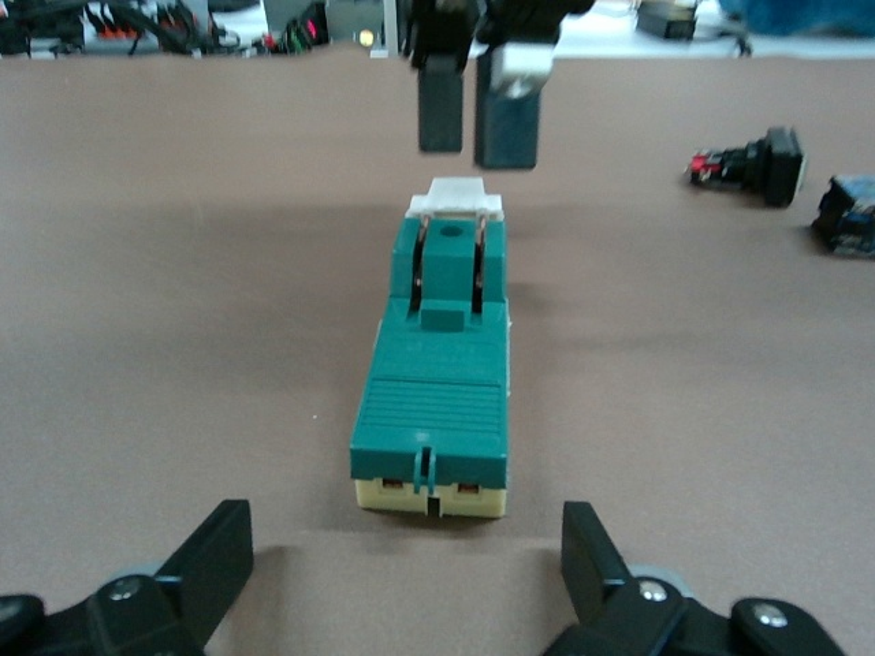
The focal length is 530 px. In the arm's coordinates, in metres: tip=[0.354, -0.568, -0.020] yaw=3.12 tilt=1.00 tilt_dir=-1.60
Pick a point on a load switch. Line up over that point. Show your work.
Load switch: pixel (435, 398)
Going straight down, the gripper lands at: (408, 534)
Offset right in the picture: about 0.009 m
Offset up in the picture: about 0.019 m
Picture right, in the arm's axes = (cos(yaw), sin(yaw)) = (cos(3.12), sin(3.12)) = (-1.000, 0.022)
Picture up, in the arm's axes = (-sin(yaw), cos(yaw)) = (-0.022, -1.000)
Move = offset right * picture right + offset up * picture up = 0.009 * (-1.000, 0.022) + 0.019 * (-0.022, -1.000) = (-0.009, -0.019) m
Target = tip + move = (0.354, -0.568) + (-0.009, -0.019) = (0.345, -0.587) m
Length of the move = sqrt((-0.009)^2 + (-0.019)^2) = 0.021 m
Lined up before moving (within 0.02 m)? 0.021 >= 0.02, so no
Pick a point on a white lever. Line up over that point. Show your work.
White lever: pixel (455, 200)
Going straight down, the gripper lands at: (408, 534)
Offset right in the picture: about 0.018 m
Offset up in the picture: about 0.113 m
Picture right, in the arm's axes = (cos(yaw), sin(yaw)) = (cos(3.12), sin(3.12)) = (-1.000, 0.022)
Picture up, in the arm's axes = (-sin(yaw), cos(yaw)) = (-0.022, -1.000)
Move = offset right * picture right + offset up * picture up = 0.018 * (-1.000, 0.022) + 0.113 * (-0.022, -1.000) = (-0.020, -0.113) m
Target = tip + move = (0.354, -0.568) + (-0.020, -0.113) = (0.334, -0.681) m
Length of the move = sqrt((-0.020)^2 + (-0.113)^2) = 0.115 m
Lined up before moving (within 0.02 m)? 0.115 >= 0.02, so no
